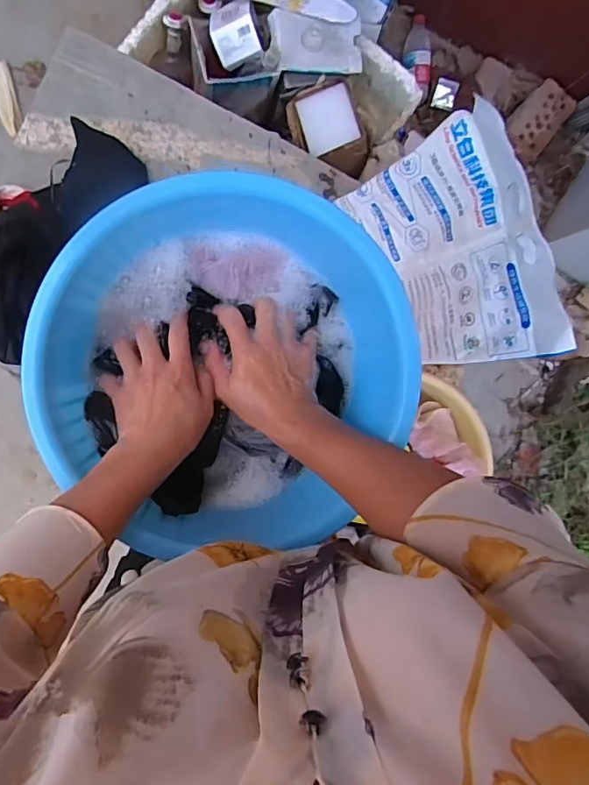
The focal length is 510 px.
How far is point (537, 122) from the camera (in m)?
1.355
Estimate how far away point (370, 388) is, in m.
0.436
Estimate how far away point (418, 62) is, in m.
1.341
